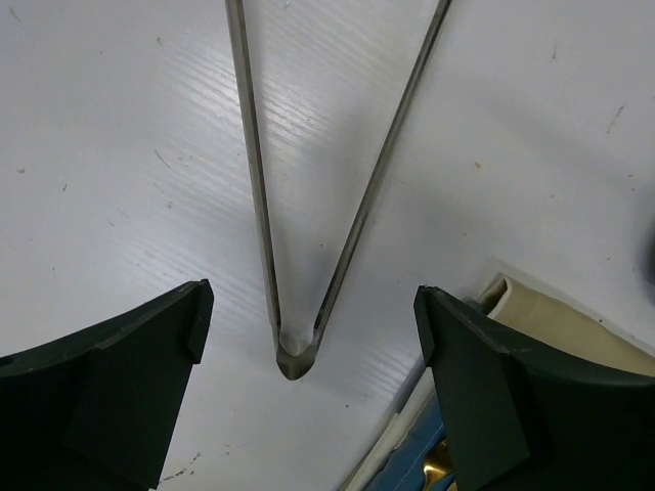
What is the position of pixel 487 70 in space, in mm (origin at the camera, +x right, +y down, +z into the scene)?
(79, -89, 197)

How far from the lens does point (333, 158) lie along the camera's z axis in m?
0.208

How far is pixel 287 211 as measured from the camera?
8.47 inches

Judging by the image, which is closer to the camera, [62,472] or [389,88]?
[62,472]

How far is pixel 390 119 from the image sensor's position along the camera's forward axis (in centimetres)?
20.4

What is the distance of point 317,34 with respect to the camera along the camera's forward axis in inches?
7.67

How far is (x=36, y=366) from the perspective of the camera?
0.236 feet

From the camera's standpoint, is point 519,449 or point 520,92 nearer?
point 519,449

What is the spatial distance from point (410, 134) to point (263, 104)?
0.076 m

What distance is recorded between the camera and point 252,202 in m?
0.214

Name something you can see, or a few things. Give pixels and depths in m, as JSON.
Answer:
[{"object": "white counter", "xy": [102, 123], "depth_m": 0.206}]

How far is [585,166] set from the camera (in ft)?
0.680

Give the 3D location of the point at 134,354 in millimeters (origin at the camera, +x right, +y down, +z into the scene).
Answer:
(-47, 26, 98)

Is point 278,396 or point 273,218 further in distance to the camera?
point 278,396

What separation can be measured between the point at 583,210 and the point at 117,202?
250mm

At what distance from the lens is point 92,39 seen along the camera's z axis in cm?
19.7

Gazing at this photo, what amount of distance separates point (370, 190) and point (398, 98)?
0.157 ft

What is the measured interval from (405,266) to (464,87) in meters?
0.096
